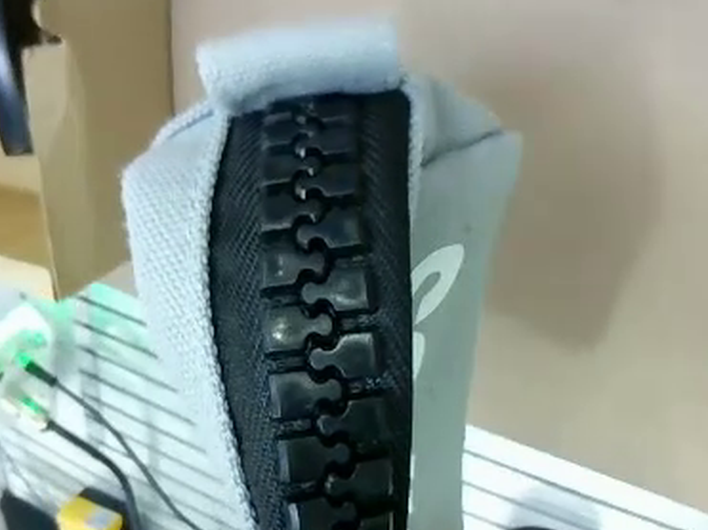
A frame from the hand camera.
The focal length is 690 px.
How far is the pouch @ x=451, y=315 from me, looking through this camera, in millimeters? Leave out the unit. 128
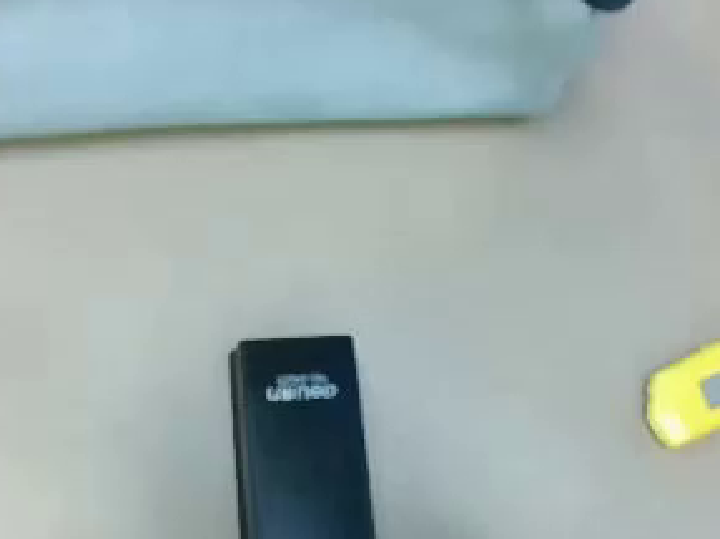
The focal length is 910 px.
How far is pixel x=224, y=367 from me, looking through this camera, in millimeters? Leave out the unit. 245
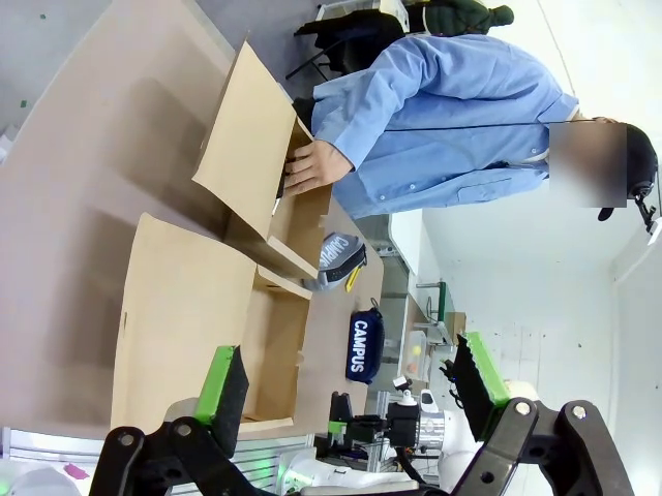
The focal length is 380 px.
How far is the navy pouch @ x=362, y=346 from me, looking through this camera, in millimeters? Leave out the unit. 1079
